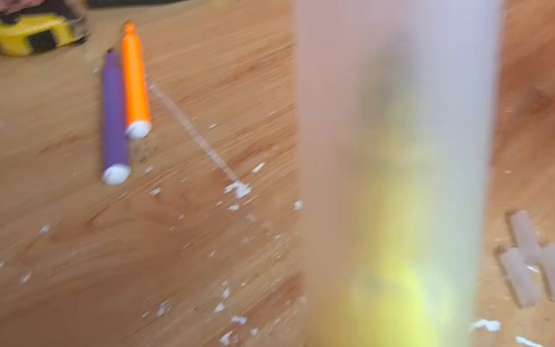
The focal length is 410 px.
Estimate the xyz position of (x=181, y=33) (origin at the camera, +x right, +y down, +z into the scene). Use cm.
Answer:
(-8.9, -12.8, 40.7)

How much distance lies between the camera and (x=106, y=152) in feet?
1.07

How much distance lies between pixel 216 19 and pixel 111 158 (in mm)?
172

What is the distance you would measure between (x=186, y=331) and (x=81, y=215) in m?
0.10

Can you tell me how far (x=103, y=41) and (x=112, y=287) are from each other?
20.9 cm

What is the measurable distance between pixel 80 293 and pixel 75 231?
3.8cm

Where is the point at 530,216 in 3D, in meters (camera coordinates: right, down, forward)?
(0.209, 0.035, 0.317)

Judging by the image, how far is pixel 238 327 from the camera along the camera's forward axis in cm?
28.2

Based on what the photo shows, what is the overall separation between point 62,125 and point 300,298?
21.5 cm

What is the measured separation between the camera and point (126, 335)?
0.28 meters

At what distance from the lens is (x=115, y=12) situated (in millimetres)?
416

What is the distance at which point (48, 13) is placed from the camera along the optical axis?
36.6 cm

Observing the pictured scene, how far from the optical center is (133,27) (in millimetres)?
395

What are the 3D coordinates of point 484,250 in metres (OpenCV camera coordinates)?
(0.157, 0.055, 0.303)

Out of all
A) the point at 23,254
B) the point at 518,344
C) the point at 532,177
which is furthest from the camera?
the point at 532,177

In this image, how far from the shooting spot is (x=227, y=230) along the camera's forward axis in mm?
311

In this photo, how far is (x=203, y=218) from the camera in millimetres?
316

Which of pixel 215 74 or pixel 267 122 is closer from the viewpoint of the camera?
pixel 267 122

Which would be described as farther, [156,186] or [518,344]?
[156,186]

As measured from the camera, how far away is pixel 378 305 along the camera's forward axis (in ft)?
0.21

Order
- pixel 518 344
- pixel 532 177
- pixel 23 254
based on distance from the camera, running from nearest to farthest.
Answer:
pixel 518 344
pixel 23 254
pixel 532 177

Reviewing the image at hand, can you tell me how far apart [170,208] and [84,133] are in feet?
0.30

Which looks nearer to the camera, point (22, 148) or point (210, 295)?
point (210, 295)
